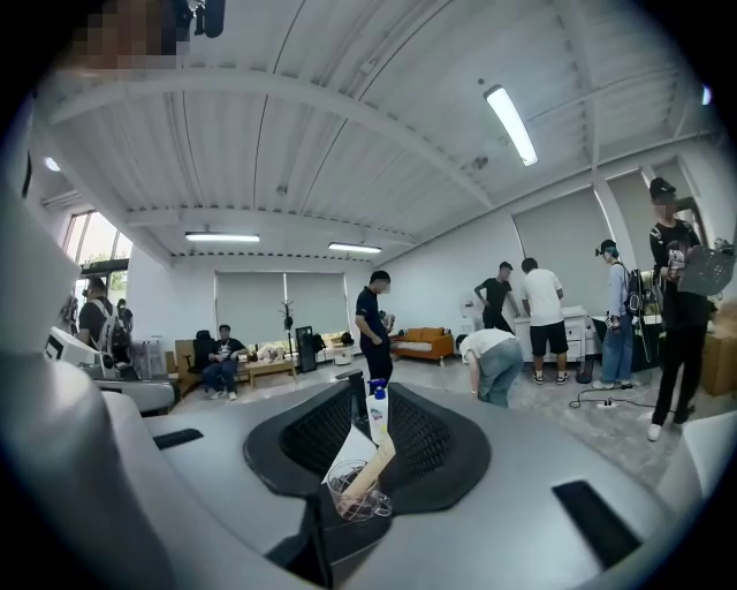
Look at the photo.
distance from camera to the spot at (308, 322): 451 centimeters
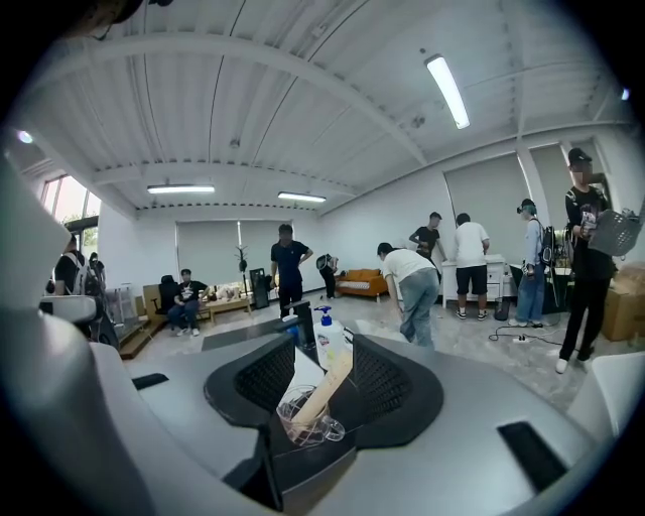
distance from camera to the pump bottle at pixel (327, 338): 39 centimeters
